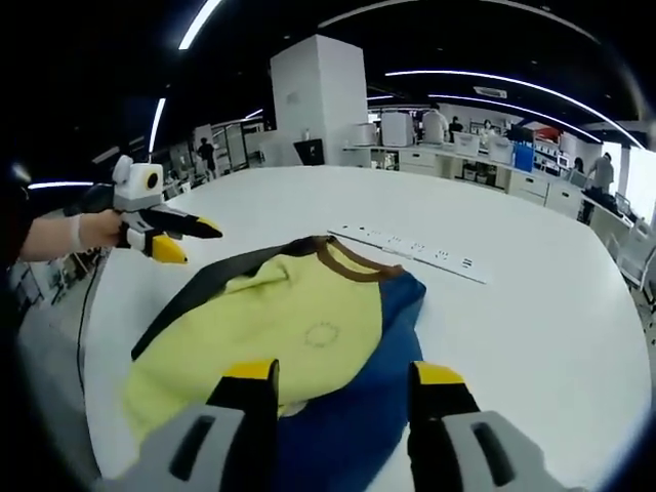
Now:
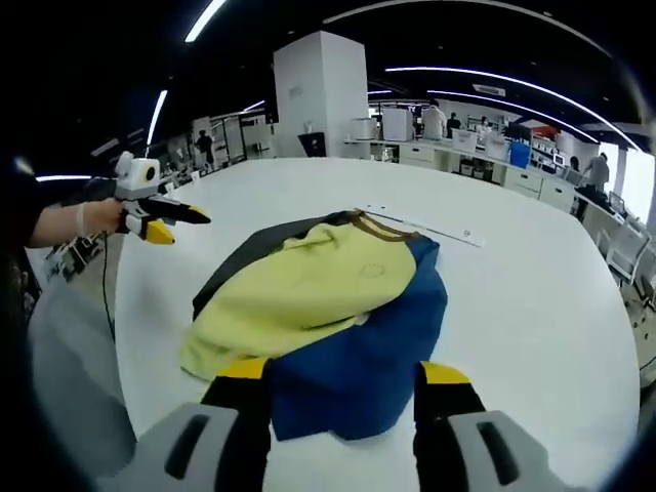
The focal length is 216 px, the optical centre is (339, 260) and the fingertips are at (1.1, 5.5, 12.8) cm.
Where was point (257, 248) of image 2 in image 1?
[203, 289]
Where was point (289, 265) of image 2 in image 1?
[230, 315]
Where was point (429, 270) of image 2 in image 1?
[406, 332]
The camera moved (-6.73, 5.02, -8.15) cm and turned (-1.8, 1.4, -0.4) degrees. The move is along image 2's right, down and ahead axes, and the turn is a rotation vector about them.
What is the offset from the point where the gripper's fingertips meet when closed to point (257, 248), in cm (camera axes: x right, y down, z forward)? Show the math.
In image 1: (203, 289)
Lens distortion: too large to triangulate
Estimated depth ~ 33.5 cm
Right of the camera ~ -13.3 cm
Down from the camera ~ -2.0 cm
Offset = (right, down, depth) - fingertips = (-13.3, -2.0, 33.5) - (1.1, 5.5, 12.8) = (-14.4, -7.5, 20.7) cm
If I closed now, would that point be between the fingertips? no
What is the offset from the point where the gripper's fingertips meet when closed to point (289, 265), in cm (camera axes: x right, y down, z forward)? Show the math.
In image 1: (230, 315)
Lens distortion: too large to triangulate
Estimated depth ~ 30.9 cm
Right of the camera ~ -7.3 cm
Down from the camera ~ 0.8 cm
Offset = (right, down, depth) - fingertips = (-7.3, 0.8, 30.9) - (1.1, 5.5, 12.8) = (-8.4, -4.7, 18.1) cm
If I closed now, would that point be between the fingertips? no
